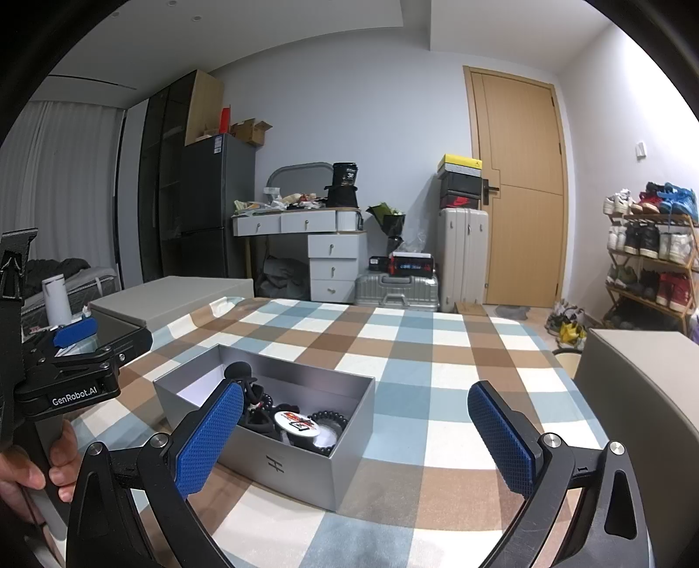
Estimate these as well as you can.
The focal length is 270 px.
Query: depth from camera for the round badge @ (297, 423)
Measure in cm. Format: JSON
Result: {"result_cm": 21.1}
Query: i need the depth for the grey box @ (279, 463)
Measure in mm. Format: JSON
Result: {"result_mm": 147}
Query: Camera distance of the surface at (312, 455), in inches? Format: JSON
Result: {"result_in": 5.3}
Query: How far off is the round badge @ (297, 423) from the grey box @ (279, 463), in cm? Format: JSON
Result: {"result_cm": 6.4}
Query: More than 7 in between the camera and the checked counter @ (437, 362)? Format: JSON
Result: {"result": true}
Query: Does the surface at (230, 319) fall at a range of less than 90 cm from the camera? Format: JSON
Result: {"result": true}
